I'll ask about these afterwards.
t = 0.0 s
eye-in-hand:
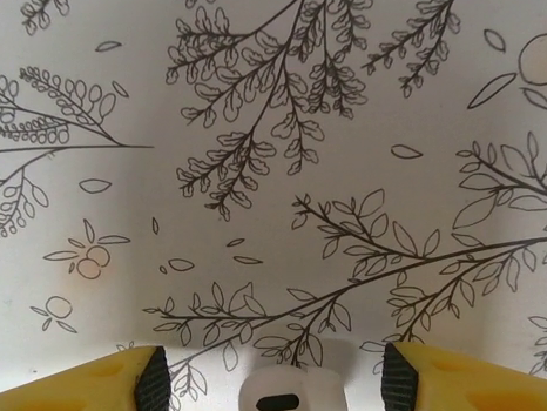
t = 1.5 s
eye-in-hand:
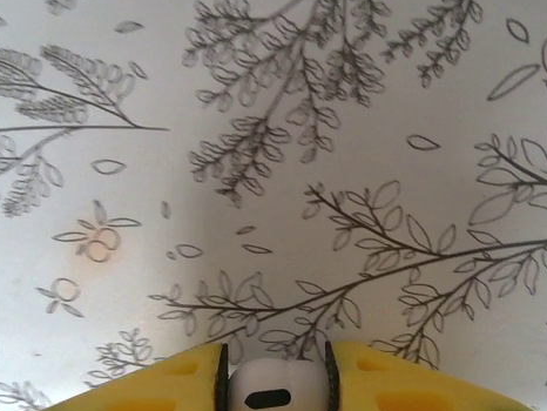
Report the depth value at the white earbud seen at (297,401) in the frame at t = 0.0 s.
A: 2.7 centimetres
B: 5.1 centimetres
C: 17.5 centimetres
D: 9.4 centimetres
D
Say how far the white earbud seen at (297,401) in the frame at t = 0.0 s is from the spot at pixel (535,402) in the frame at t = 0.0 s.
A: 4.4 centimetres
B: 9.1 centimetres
A
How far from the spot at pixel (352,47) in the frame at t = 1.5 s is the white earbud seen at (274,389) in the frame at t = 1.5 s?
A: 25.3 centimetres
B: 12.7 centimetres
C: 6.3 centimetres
C
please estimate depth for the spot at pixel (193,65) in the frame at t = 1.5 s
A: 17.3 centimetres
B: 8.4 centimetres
B
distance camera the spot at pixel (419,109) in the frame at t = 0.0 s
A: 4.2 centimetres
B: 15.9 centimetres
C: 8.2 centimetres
C
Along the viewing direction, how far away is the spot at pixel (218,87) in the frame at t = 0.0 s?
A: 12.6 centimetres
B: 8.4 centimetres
B
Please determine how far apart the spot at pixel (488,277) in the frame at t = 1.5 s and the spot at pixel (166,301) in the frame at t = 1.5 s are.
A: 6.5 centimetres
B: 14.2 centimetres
A
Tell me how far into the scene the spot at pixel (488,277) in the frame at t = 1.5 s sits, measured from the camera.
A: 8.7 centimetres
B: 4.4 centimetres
A
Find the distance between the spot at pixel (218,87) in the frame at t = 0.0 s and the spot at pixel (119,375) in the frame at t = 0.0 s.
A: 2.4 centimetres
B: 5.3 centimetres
B
